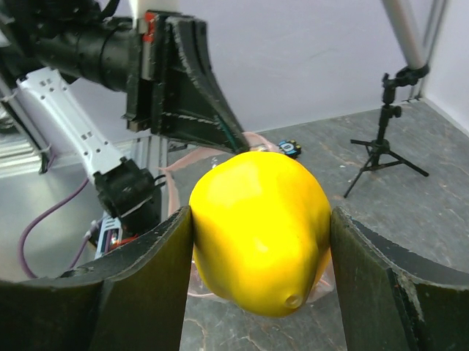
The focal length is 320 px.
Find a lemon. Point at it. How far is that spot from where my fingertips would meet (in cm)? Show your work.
Where the fingertips would meet: pixel (263, 212), depth: about 15.0 cm
Lemon: pixel (258, 201), depth: about 11.9 cm
Ahead = object depth - fingertip depth = 11.9 - 15.0 = -3.1 cm
Right of the fingertips: about -0.2 cm
Down from the fingertips: about -0.7 cm
Straight-line distance = sqrt(ahead^2 + right^2 + down^2) = sqrt((-3.1)^2 + (-0.2)^2 + (-0.7)^2) = 3.2 cm
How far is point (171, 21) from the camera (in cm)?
23.5
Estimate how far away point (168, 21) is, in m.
0.234
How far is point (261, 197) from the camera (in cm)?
12.0
